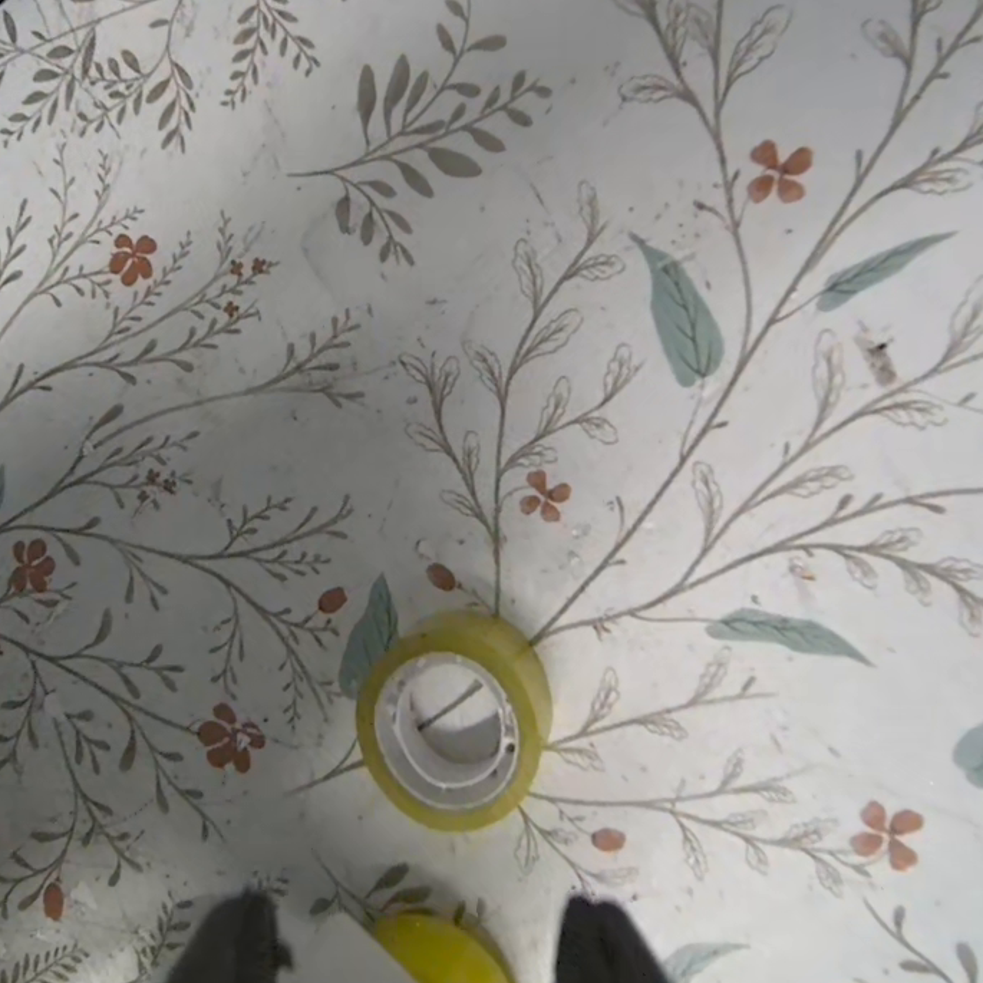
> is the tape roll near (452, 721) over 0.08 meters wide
No.
